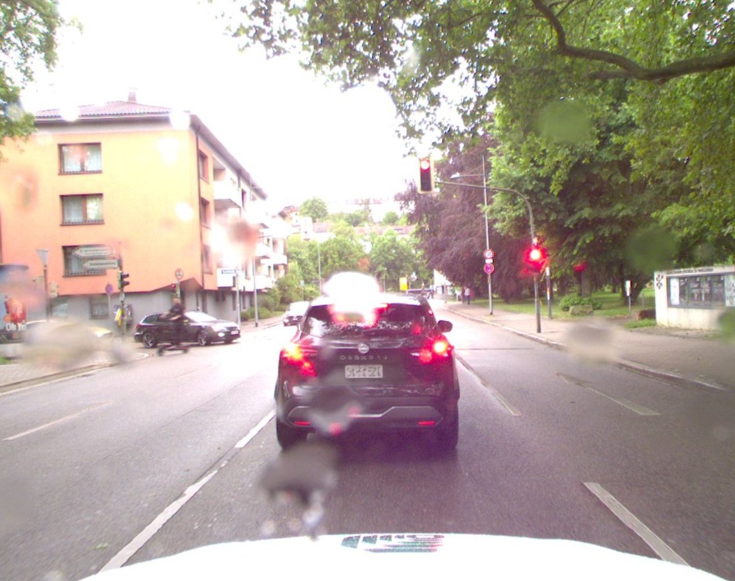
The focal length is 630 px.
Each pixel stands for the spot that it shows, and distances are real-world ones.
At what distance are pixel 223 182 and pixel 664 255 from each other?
2625 cm

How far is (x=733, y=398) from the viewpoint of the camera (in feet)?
29.3

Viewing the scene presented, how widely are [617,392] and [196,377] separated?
843 cm

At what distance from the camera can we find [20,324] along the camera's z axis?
22087 millimetres

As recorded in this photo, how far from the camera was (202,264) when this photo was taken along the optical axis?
36602mm

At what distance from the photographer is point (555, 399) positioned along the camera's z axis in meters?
9.16

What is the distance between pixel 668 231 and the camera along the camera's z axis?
3175 centimetres

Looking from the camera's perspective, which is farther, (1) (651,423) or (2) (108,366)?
(2) (108,366)

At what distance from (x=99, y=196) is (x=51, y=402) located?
26684mm

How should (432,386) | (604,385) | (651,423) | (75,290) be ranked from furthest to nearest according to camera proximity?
(75,290)
(604,385)
(651,423)
(432,386)

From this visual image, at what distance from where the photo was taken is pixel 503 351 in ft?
56.3

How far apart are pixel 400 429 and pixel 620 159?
30.8m

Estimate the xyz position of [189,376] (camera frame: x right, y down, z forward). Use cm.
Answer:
(-390, 187, 1390)

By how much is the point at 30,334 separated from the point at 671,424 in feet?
85.9

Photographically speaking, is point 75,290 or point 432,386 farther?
point 75,290

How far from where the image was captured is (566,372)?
1235cm

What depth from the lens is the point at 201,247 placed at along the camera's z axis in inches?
1440

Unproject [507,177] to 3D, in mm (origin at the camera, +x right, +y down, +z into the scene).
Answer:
(7330, -5795, 32858)

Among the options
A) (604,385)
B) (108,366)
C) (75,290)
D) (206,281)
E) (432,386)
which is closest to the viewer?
(432,386)

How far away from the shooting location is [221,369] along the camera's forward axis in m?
15.0

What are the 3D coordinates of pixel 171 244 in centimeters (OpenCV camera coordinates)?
(-1074, -247, 3484)

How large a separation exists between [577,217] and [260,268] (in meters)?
29.8

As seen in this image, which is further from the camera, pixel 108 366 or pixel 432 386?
pixel 108 366
